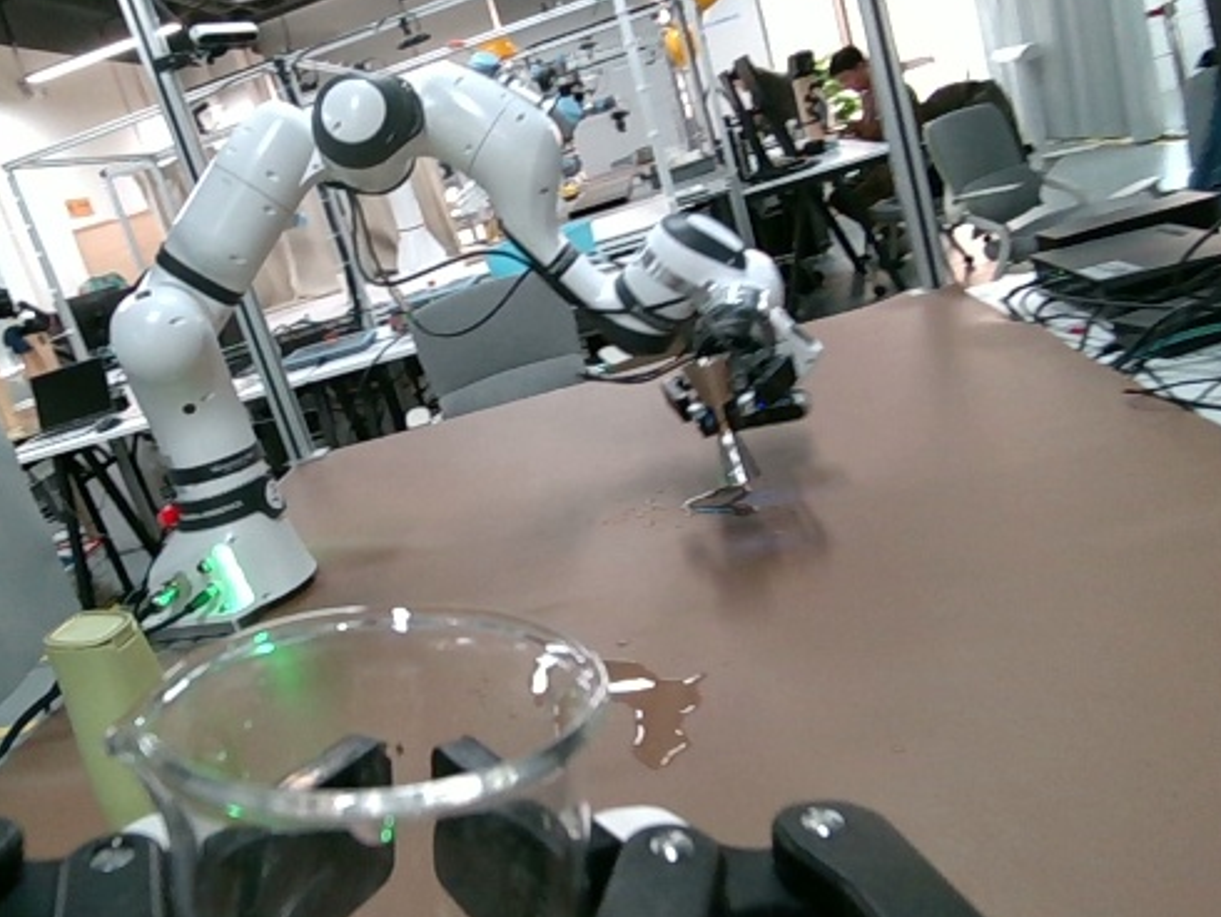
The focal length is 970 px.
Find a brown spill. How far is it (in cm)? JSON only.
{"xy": [661, 703], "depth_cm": 71.8}
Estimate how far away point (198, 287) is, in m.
1.067
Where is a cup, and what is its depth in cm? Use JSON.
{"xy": [357, 771], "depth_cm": 13.8}
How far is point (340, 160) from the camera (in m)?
1.054
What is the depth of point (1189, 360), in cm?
101.6
